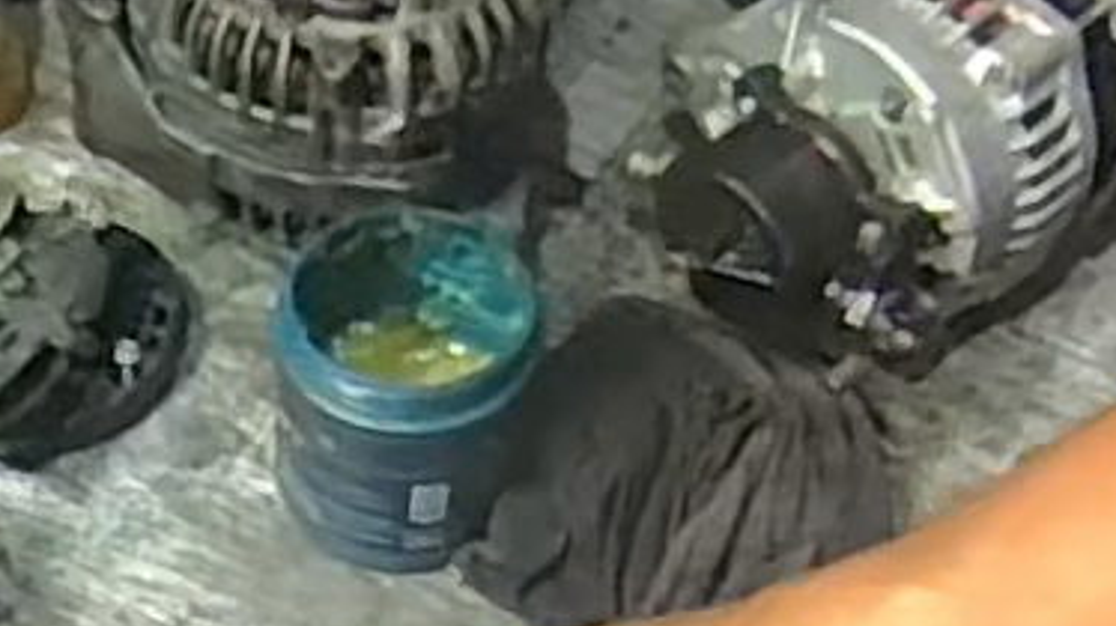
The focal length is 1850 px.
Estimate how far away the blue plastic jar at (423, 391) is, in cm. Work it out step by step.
Opposite edges: (407, 206), (407, 573)
True span ≈ 13.2 cm
Span in pixels = 573 - 206 = 367 px
Depth = focal length * true span / span in pixels = 1850 * 13.2 / 367 = 66.5 cm
